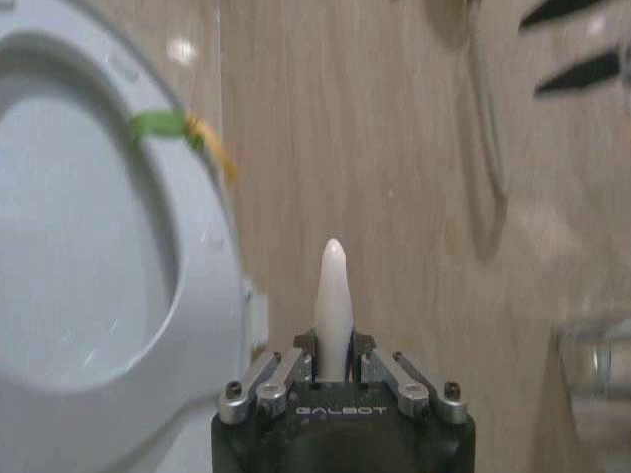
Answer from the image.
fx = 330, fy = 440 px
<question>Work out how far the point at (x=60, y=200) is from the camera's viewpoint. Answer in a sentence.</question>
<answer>Along the camera's viewing axis, the point at (x=60, y=200) is 36.3 cm out.</answer>
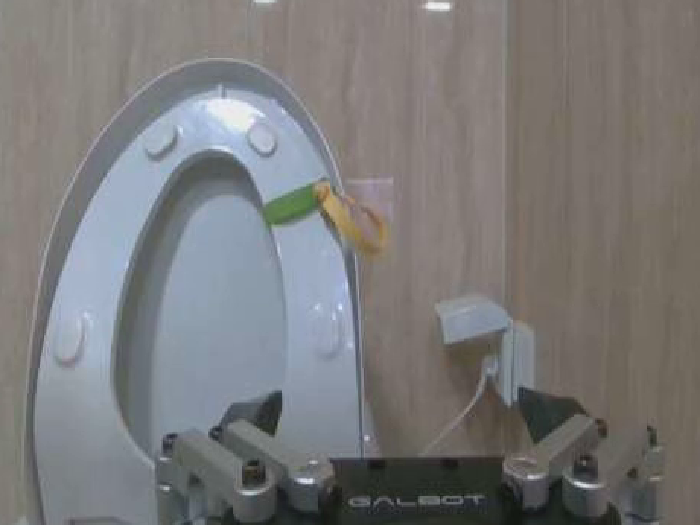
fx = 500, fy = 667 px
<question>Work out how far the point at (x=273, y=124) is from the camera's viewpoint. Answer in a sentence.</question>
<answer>Along the camera's viewing axis, the point at (x=273, y=124) is 65.2 cm out.</answer>
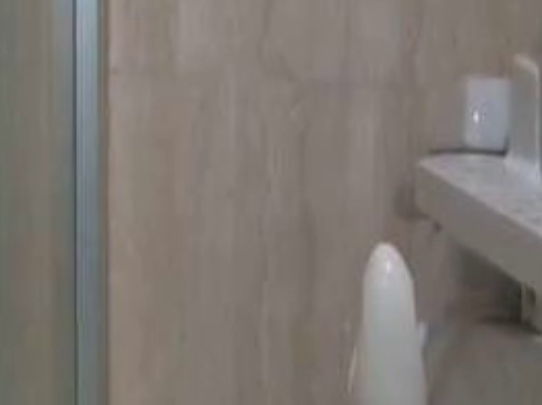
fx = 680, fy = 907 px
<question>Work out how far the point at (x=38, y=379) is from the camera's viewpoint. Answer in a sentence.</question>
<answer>Along the camera's viewing axis, the point at (x=38, y=379) is 72.5 cm out.</answer>
